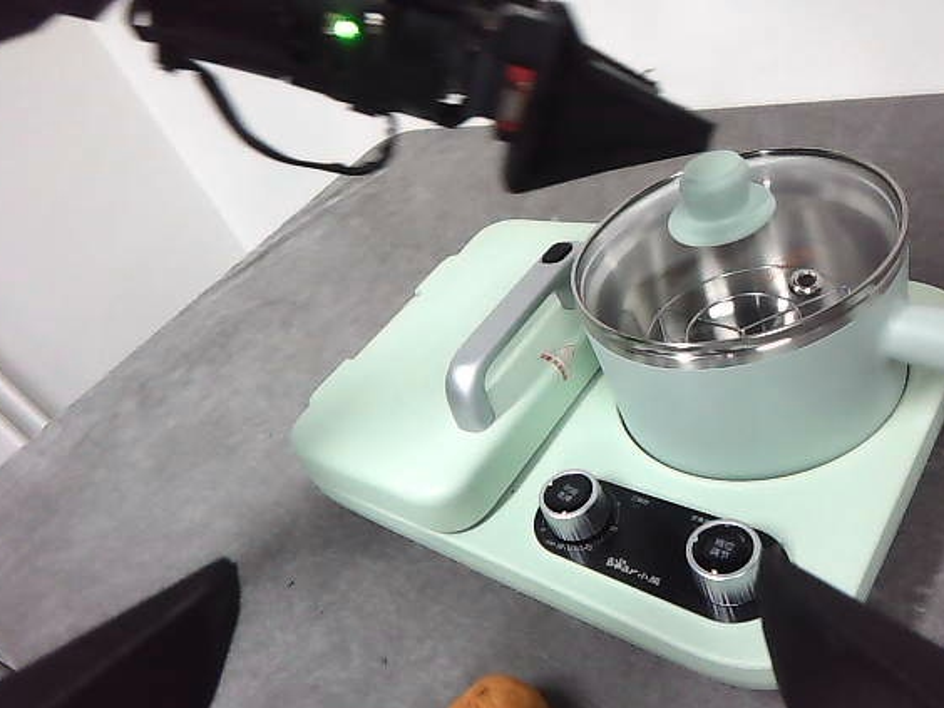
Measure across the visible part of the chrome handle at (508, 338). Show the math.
Real size ~ 12.8 cm
Opposite edges: (454, 415), (575, 246)
Size in pixels = sqrt((575 - 454)**2 + (415 - 246)**2) = 208 px
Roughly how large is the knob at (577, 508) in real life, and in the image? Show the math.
Real size ~ 3.6 cm
Opposite edges: (556, 477), (594, 534)
Size in pixels = sqrt((594 - 556)**2 + (534 - 477)**2) = 69 px
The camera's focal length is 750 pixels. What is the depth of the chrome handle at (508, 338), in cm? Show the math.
Depth = focal length * real size / size in pixels = 750 * 12.8 / 208 = 46.2 cm
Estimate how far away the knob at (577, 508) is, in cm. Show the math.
Depth = focal length * real size / size in pixels = 750 * 3.6 / 69 = 39.1 cm
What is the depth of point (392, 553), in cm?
50.9
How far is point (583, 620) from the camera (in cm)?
38.5
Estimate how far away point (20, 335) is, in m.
1.366
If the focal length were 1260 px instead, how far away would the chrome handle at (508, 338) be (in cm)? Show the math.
Depth = focal length * real size / size in pixels = 1260 * 12.8 / 208 = 77.5 cm
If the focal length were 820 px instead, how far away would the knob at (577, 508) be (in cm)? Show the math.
Depth = focal length * real size / size in pixels = 820 * 3.6 / 69 = 42.8 cm
